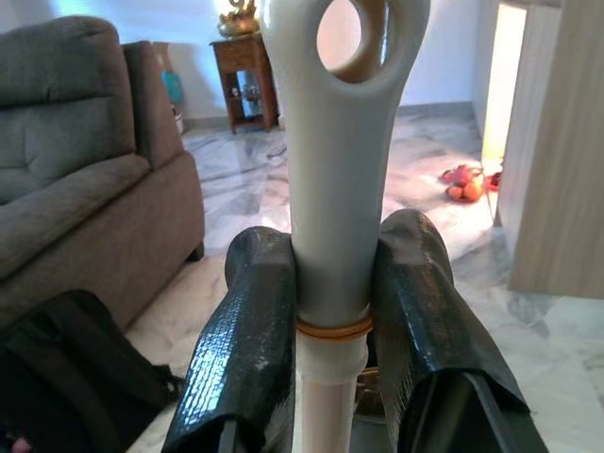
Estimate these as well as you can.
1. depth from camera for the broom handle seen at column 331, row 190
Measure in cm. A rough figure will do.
8 centimetres from the camera.
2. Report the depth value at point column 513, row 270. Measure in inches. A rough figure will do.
About 46 inches.
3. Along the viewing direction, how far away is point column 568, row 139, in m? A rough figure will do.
About 0.94 metres from the camera.
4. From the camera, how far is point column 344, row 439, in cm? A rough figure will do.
It's 14 centimetres away.
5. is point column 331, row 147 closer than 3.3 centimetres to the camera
No
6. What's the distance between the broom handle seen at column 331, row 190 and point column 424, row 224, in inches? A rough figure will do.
Best guess: 2 inches.
